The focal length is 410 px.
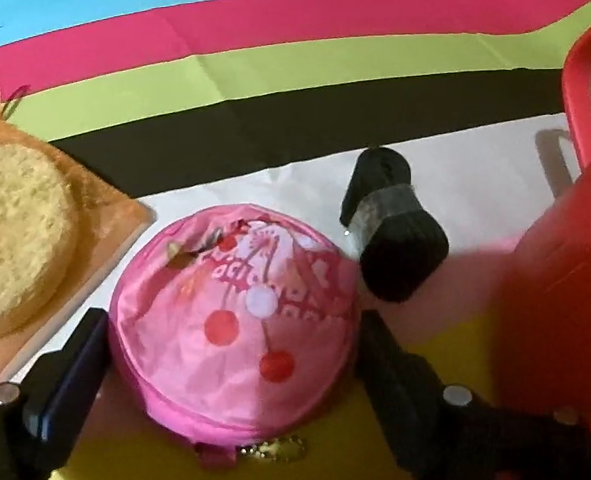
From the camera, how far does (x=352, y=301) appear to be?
4.31 inches

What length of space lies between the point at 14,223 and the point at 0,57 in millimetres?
154

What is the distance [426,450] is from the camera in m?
0.070

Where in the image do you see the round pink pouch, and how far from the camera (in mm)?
[234, 316], 99 mm

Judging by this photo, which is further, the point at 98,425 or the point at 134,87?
the point at 134,87

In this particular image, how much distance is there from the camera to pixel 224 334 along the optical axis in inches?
3.83

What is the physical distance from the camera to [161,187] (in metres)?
0.148

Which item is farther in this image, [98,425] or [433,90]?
[433,90]

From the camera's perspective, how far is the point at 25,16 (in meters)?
0.197

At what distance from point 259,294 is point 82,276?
6.6 centimetres

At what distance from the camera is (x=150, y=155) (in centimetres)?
15.6

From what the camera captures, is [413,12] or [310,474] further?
[413,12]

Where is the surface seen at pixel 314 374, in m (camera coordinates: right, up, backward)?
(0.006, -0.034, -0.098)

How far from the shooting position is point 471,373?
126 mm

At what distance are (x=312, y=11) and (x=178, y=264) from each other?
7.99 inches

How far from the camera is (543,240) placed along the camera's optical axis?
12.0cm

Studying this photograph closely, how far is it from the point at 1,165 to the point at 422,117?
190 millimetres

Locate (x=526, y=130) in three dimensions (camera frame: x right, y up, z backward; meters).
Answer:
(0.135, 0.058, -0.199)
